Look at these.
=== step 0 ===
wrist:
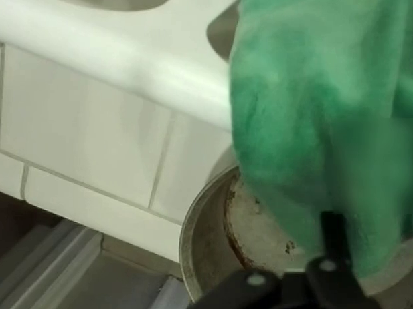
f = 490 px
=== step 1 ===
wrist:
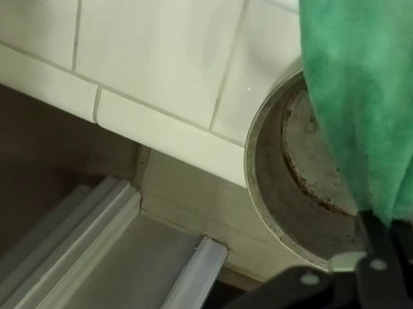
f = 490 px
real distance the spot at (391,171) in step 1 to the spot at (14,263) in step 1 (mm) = 1236
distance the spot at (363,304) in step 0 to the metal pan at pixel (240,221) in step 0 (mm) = 228
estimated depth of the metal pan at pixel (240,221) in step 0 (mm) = 324
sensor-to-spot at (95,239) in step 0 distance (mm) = 1501
